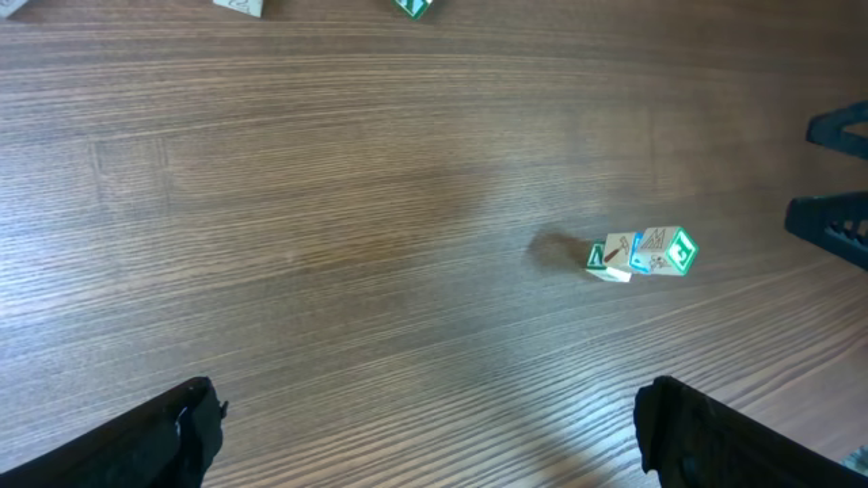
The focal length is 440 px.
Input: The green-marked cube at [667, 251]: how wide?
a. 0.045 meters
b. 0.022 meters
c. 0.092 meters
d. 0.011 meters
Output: a
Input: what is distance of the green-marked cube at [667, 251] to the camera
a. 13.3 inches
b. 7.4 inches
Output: a
